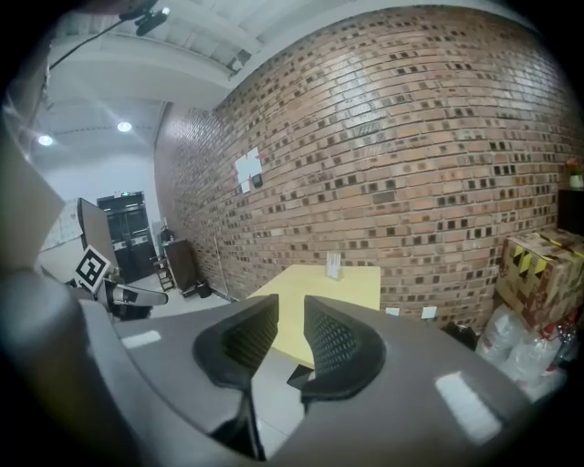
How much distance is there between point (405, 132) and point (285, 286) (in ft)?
3.380

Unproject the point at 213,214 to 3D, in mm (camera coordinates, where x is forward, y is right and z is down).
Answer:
(1547, -975, -168)

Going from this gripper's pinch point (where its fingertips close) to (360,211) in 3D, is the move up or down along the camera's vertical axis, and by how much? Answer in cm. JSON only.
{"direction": "up", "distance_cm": 14.7}

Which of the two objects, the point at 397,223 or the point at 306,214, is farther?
the point at 306,214

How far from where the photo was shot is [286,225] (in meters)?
0.987

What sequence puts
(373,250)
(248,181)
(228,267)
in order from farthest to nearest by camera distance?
(228,267) → (248,181) → (373,250)

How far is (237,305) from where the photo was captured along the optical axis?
8.1 centimetres

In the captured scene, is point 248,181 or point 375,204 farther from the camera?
point 248,181

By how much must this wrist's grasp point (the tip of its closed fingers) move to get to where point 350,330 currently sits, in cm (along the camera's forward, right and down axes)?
(-4.4, 3.9, 0.4)

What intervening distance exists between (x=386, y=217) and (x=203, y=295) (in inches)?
111.80

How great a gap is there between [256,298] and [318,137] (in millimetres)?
881

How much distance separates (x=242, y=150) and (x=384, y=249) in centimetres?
128.7

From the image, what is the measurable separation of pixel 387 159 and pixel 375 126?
0.186m

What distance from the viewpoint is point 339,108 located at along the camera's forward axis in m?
0.607

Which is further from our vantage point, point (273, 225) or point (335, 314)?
point (273, 225)

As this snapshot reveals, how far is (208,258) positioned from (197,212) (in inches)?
28.45

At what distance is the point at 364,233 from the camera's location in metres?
0.716

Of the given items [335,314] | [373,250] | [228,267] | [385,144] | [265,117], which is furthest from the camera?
[228,267]

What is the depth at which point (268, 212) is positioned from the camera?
1054 millimetres

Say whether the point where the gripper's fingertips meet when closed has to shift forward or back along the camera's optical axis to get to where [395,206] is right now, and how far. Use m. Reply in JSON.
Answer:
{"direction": "forward", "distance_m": 0.493}

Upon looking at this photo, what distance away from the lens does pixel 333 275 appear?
0.703 m

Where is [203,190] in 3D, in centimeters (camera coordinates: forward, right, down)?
(157.4, -116.4, -49.8)

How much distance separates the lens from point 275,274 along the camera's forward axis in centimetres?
117.1

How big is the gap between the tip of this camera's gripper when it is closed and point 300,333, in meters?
0.427

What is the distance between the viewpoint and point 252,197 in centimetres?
111.3

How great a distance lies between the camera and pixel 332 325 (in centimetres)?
7.6

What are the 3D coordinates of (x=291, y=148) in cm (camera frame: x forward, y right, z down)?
(82.5, -0.7, -52.5)
